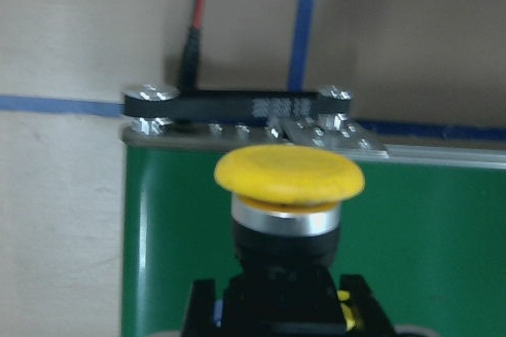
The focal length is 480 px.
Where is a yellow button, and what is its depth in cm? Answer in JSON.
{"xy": [279, 174], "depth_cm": 14.0}
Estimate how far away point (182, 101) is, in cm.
23.3
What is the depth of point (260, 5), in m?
0.288
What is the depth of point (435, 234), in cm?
25.9
